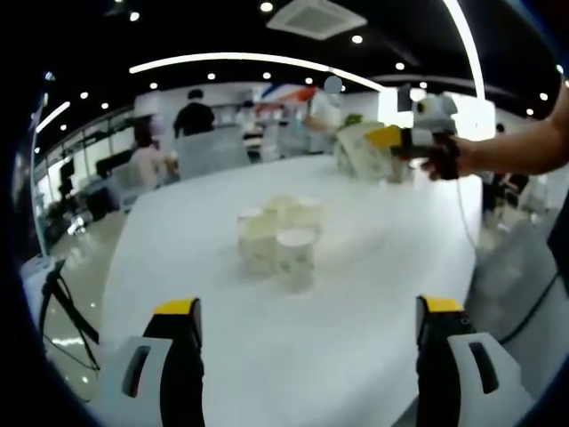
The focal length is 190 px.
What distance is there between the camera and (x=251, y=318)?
0.232m

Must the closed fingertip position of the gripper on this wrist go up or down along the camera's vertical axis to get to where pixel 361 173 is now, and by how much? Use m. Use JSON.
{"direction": "up", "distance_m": 0.115}

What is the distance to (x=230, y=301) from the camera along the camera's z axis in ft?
0.846

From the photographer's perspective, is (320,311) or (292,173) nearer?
(320,311)

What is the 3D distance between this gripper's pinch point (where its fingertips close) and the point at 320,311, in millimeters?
149

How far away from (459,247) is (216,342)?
0.536 m

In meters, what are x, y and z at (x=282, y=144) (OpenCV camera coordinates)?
(-0.305, -1.099, 2.660)

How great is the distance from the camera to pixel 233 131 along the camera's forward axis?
3.490ft

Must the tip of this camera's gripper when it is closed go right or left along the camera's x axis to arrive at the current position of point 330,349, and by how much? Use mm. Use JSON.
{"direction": "right", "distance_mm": 36}

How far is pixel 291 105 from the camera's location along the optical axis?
4.812m

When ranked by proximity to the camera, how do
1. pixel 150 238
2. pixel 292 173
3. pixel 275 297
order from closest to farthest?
pixel 275 297 < pixel 150 238 < pixel 292 173

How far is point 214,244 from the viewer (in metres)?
0.390

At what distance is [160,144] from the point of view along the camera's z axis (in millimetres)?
2139

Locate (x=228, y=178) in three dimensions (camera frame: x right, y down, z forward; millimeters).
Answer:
(-369, -201, 883)

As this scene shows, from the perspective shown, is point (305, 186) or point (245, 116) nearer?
point (305, 186)

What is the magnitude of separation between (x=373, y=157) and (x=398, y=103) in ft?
7.756

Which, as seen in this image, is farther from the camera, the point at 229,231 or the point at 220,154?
the point at 220,154

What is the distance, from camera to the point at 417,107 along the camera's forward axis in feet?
0.799

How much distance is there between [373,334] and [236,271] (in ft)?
0.816

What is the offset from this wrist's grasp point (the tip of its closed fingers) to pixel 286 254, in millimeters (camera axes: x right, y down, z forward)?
(-20, -1, 133)

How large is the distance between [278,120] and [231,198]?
16.140 ft

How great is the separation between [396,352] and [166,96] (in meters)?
5.355

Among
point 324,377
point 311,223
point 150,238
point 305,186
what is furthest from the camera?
point 305,186

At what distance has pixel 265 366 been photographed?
6.66 inches

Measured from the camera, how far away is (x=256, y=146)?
2.689 m

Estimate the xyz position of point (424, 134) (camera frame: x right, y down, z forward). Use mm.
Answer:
(170, -117, 207)

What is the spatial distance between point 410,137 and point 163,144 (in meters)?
3.247
